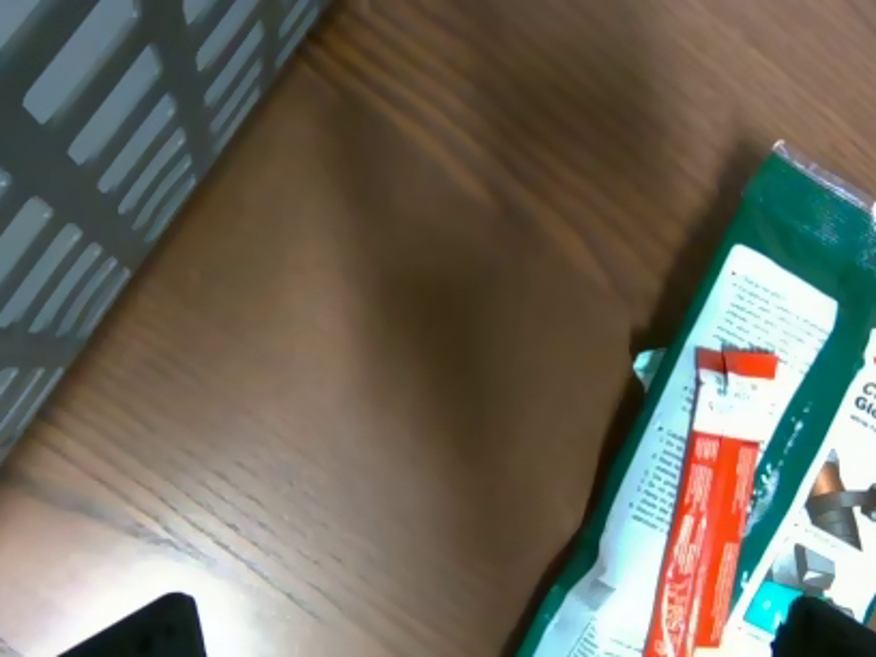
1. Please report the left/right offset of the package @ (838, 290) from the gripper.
0.141 meters right, approximately.
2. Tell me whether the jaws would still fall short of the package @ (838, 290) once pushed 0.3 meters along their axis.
No.
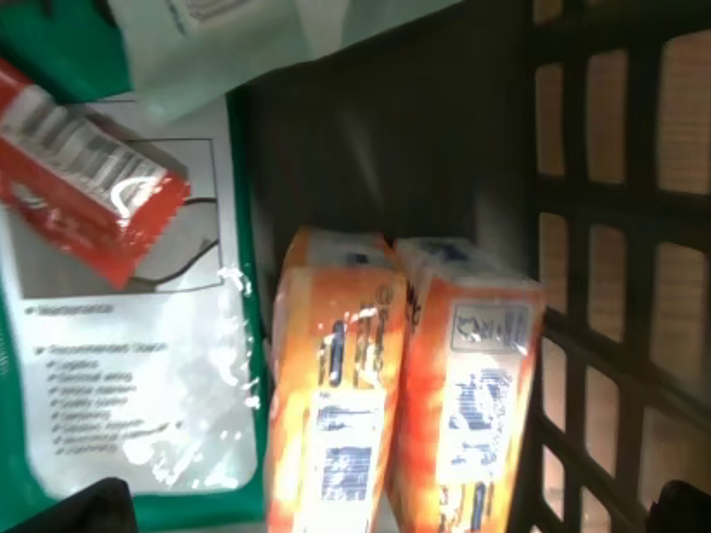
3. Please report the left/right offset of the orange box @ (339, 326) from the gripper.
0.010 meters left, approximately.
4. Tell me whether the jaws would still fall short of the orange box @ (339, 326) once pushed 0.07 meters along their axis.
No.
